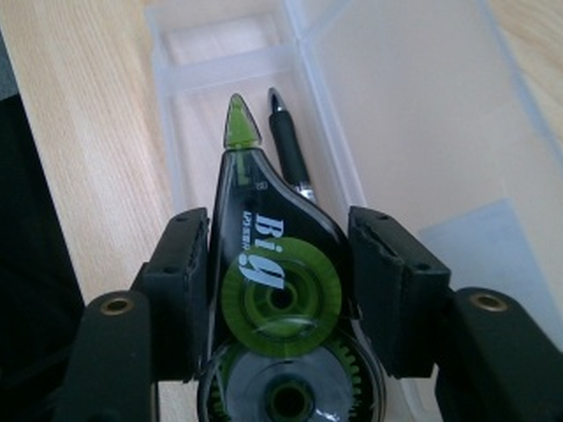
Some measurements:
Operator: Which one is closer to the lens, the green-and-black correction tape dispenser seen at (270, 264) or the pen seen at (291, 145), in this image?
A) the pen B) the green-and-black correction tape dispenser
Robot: B
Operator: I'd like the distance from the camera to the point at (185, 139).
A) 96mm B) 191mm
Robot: B
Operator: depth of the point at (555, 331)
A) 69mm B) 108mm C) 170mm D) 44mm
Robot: C
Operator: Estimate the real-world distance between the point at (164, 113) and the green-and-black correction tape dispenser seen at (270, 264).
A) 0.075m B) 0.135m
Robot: B
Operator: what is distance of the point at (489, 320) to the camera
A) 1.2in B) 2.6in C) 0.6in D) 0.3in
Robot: B
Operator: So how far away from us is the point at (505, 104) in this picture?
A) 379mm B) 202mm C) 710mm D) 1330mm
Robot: B
